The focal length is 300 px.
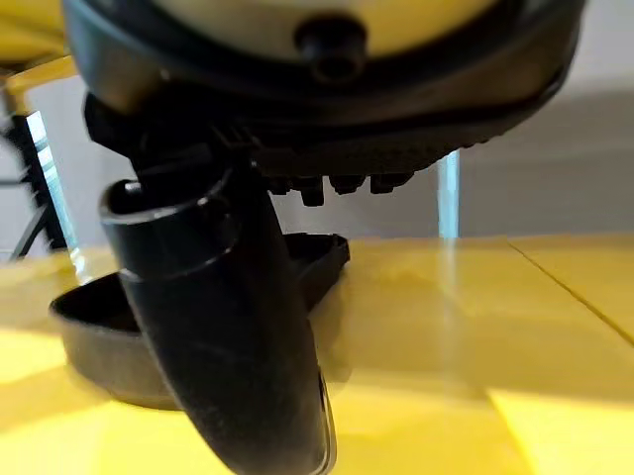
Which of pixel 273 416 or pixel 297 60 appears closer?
pixel 297 60

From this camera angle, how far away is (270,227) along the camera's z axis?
2.45 inches

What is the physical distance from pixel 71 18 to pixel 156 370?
0.427ft

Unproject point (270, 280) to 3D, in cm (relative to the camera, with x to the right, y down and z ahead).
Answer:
(-0.9, 0.7, 6.0)

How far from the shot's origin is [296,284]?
0.230 ft

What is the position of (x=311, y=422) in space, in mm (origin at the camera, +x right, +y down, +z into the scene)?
(-2, 44, 76)

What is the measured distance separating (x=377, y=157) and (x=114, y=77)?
0.166ft

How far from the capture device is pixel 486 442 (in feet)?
0.395

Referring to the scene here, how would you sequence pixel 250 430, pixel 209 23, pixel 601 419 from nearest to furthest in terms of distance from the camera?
pixel 209 23
pixel 250 430
pixel 601 419

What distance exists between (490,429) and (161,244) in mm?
146

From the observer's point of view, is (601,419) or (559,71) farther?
(601,419)

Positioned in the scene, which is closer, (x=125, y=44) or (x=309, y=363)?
(x=125, y=44)

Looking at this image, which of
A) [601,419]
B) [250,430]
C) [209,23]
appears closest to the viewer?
[209,23]

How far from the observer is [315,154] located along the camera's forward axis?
0.206ft

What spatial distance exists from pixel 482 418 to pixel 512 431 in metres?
0.011

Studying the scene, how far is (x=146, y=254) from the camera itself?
0.051m

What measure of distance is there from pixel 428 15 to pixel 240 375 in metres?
0.068

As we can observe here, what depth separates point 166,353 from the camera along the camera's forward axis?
2.31 inches

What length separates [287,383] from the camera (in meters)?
0.067

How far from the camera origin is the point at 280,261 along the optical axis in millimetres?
63

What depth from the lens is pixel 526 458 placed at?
11.2 centimetres

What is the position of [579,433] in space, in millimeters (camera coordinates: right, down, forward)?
(104, 75, 118)
